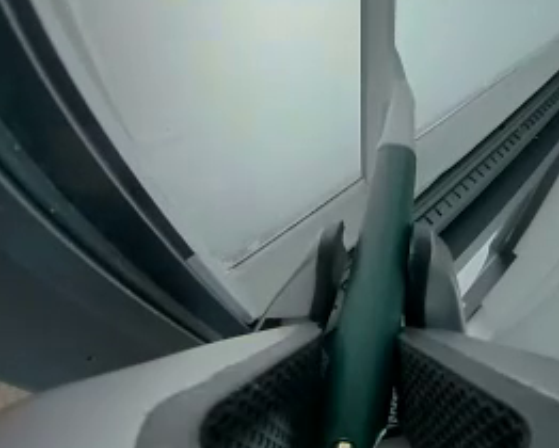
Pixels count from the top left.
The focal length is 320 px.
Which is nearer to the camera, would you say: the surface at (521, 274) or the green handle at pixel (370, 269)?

green handle at pixel (370, 269)

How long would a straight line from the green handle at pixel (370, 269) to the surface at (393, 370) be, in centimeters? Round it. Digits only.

3

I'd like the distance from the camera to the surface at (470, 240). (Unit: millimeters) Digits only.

297

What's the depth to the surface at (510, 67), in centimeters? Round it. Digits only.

36

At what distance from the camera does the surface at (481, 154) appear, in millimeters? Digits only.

303

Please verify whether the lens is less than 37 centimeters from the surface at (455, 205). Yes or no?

Yes.

